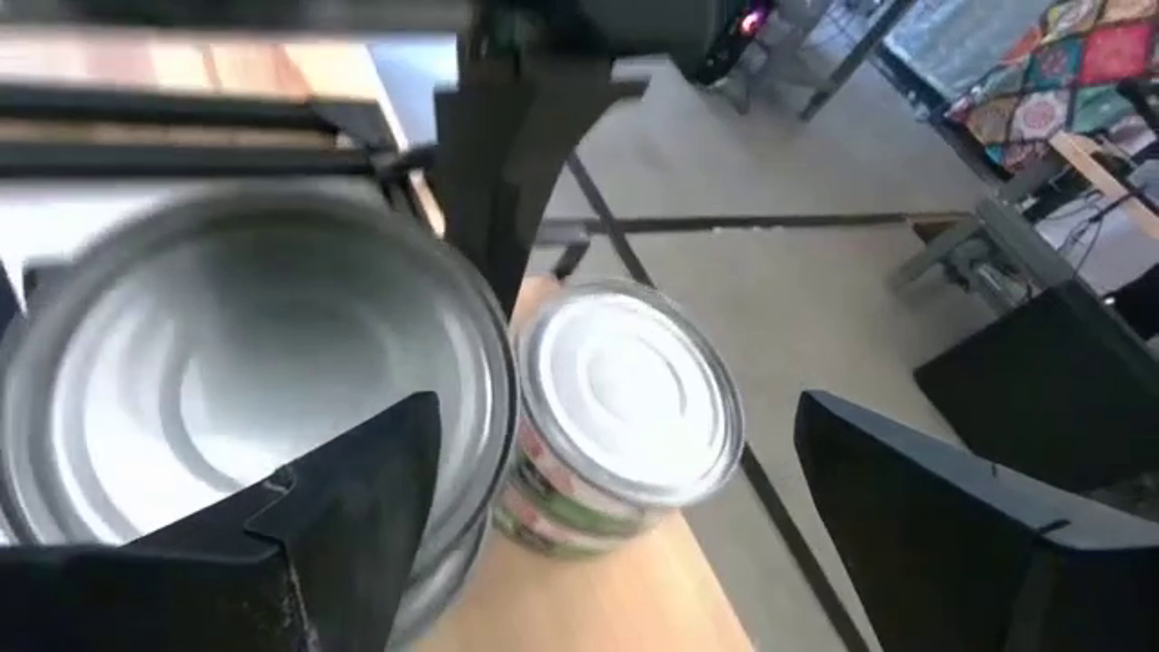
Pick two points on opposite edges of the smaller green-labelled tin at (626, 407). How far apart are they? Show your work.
Actual span ≈ 9.6 cm
Endpoints: (609, 549), (641, 285)
Apparent span = √((641 - 609)² + (549 - 285)²) = 266 px
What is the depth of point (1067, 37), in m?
3.345
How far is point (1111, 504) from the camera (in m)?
2.039
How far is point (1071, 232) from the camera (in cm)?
240.1
